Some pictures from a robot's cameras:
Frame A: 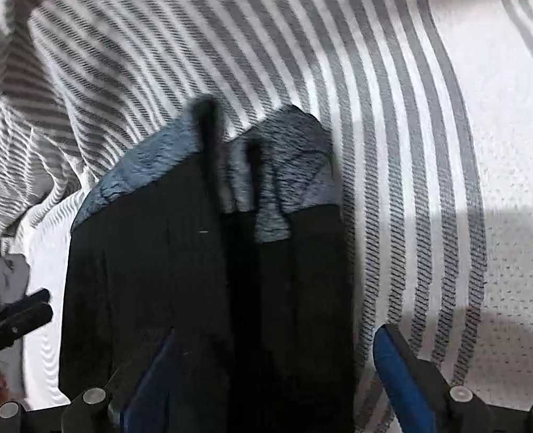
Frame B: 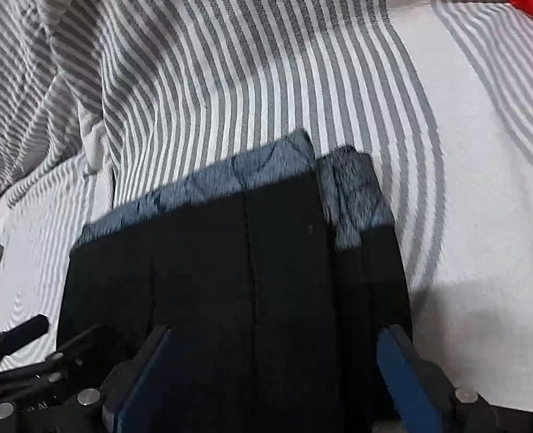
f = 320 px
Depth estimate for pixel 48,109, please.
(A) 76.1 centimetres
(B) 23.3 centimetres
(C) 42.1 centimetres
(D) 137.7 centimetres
(C)
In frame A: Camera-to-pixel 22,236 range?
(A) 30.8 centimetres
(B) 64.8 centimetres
(B)
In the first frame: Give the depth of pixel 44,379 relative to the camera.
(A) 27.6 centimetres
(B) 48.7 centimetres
(B)
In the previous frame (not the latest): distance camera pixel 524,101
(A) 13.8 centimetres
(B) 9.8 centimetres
(A)
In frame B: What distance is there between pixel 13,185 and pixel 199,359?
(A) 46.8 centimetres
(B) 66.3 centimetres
(B)
